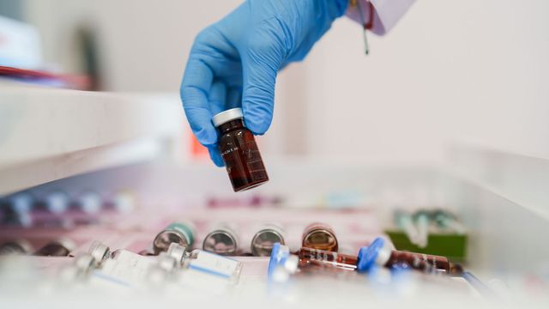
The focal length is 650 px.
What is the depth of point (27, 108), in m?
0.353
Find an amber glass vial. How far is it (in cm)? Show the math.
Location: (239, 151)
Edges: (225, 111), (252, 187)
Size in the image = sqrt((252 - 225)**2 + (187 - 111)**2) = 81 px
Actual size ~ 5.2 cm
Depth = focal length * actual size / size in the image = 650 * 5.2 / 81 = 41.7 cm
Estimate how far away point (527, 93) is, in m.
0.473
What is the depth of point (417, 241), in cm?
52.4
